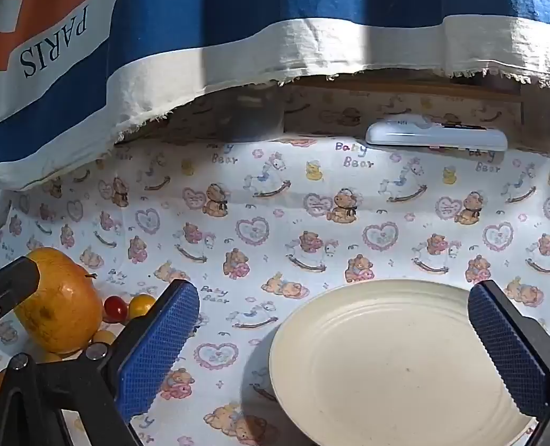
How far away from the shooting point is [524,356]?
0.060 meters

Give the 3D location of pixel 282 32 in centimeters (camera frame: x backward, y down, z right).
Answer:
(-21.6, -14.3, 0.1)

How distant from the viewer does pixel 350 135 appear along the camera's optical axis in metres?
0.339

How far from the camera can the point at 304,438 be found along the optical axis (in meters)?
0.168

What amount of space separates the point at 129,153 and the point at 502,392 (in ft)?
1.366

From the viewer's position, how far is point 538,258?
26.0cm

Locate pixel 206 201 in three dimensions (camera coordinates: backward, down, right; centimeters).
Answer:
(-34.0, -2.2, -7.3)

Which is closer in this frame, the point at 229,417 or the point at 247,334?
the point at 229,417

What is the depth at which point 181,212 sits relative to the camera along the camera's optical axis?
1.154 feet

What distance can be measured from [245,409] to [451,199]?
26.1cm

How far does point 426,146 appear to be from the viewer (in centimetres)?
27.3

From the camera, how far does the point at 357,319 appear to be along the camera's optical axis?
26.1cm

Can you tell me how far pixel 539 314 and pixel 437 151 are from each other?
8.48 inches

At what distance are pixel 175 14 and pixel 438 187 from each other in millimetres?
284

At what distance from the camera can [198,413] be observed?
0.623ft

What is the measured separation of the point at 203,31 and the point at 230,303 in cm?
25.2

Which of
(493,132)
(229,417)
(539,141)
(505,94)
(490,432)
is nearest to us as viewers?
(490,432)

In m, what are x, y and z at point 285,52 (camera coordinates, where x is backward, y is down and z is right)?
(-0.222, -0.127, 0.004)

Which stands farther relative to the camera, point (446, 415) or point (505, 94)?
point (505, 94)

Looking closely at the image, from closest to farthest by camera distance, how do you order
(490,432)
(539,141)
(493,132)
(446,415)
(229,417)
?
(490,432) < (446,415) < (229,417) < (493,132) < (539,141)

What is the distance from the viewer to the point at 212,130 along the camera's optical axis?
35.5cm

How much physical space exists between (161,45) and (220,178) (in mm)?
146

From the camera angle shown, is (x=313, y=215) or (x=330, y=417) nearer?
(x=330, y=417)
